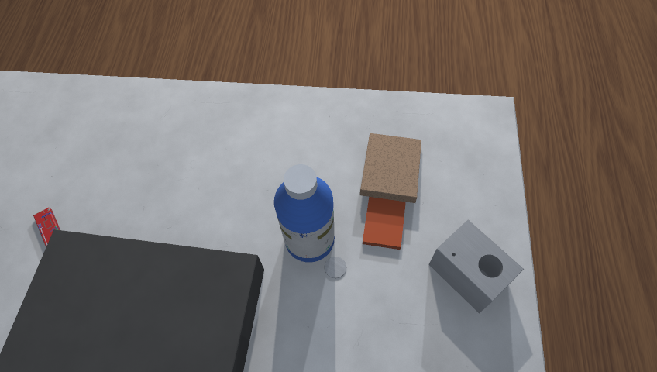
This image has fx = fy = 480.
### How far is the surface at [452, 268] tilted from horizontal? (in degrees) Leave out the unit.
89

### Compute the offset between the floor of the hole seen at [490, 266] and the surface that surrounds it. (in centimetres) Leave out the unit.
5

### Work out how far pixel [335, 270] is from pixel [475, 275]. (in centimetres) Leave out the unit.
15

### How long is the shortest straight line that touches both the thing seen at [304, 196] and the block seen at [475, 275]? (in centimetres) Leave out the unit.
11

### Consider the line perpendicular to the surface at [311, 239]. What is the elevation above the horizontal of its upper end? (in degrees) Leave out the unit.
0

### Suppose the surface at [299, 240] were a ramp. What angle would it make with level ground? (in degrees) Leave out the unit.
90

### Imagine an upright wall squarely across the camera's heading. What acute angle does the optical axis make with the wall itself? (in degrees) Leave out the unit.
28

